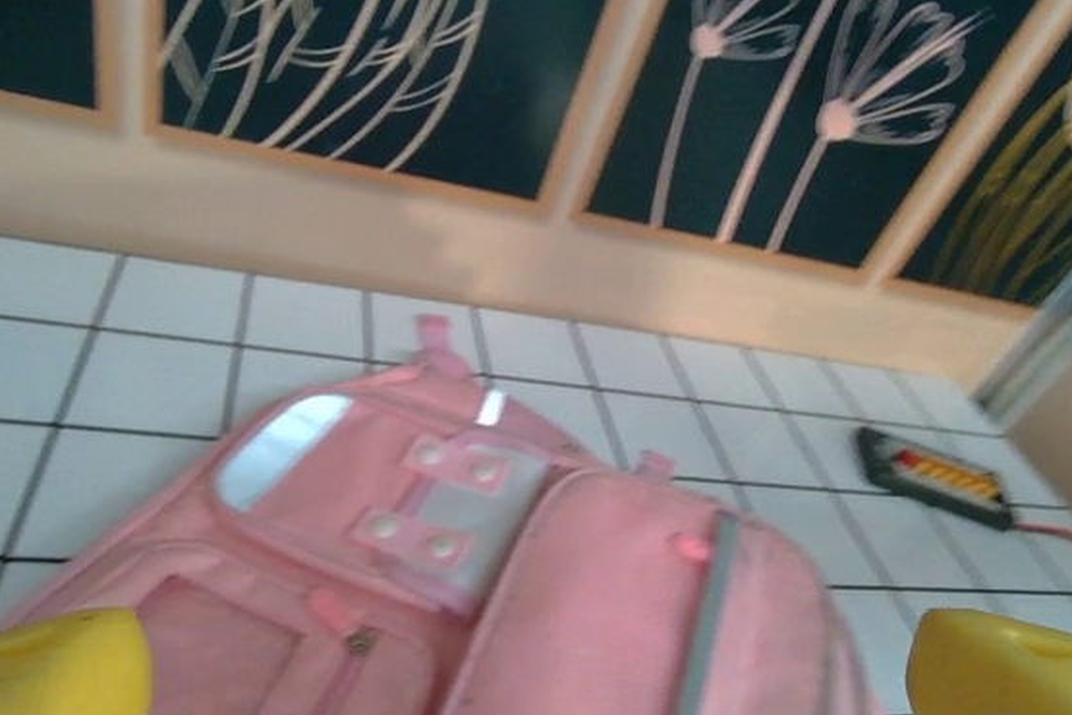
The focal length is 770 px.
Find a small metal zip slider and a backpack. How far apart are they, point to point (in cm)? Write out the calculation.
Small metal zip slider: at (362, 640), depth: about 35.5 cm
Backpack: at (418, 615), depth: about 36.8 cm
Gap in the image plane: about 2.6 cm
Depth gap = 36.8 - 35.5 = 1.3 cm
Straight-line distance = sqrt(gap in the image plane^2 + depth gap^2) = sqrt(2.6^2 + 1.3^2) = 2.9 cm
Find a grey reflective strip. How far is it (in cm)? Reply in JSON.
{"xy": [281, 443], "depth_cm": 44.3}
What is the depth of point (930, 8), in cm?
61.0
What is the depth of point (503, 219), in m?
0.672
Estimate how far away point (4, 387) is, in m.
0.485
